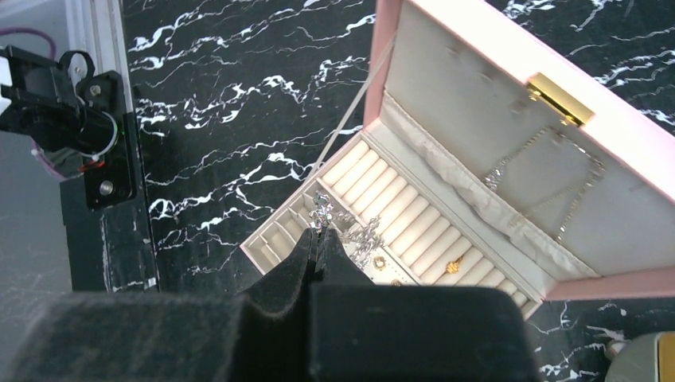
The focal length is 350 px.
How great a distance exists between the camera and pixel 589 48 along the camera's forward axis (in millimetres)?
406

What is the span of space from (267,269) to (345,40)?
313 millimetres

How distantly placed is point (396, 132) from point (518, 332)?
0.314m

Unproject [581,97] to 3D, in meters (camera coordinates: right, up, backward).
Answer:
(0.113, 0.045, -0.159)

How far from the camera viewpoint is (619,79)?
1.295ft

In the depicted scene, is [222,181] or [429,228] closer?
[429,228]

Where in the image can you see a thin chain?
(590,182)

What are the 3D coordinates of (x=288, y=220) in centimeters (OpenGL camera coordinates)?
(-5.0, -2.6, -34.9)

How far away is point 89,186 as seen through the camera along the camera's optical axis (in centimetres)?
47.3

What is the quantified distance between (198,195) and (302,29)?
26.3 centimetres

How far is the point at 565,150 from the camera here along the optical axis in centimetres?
19.5

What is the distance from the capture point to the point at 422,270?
1.061ft

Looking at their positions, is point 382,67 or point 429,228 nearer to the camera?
point 382,67

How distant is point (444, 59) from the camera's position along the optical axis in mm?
219

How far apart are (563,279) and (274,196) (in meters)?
0.313

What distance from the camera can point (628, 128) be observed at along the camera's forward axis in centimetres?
15.4

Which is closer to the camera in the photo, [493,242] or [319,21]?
[493,242]

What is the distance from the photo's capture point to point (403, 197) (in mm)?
339
